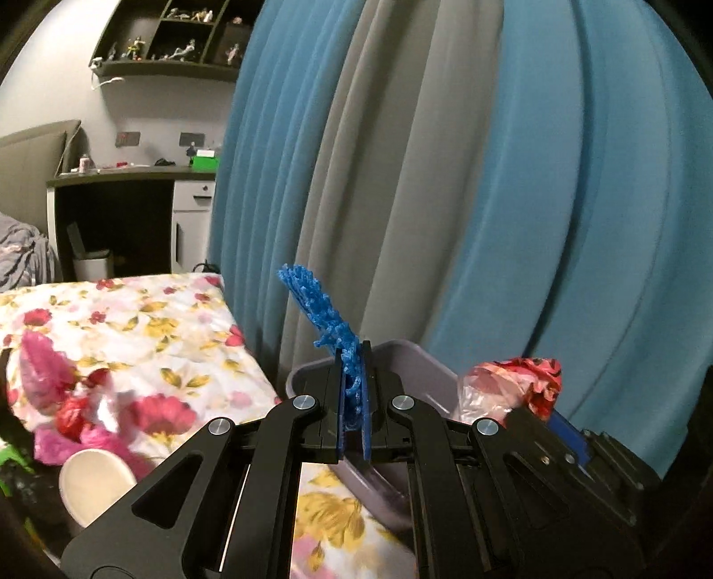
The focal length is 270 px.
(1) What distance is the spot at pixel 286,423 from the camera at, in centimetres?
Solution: 6.4 cm
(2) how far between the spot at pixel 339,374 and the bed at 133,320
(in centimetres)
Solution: 43.1 cm
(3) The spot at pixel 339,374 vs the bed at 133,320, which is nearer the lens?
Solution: the spot at pixel 339,374
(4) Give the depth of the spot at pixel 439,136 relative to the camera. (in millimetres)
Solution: 315 mm
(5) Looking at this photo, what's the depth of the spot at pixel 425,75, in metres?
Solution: 0.293 m
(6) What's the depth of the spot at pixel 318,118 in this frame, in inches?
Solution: 17.1 in
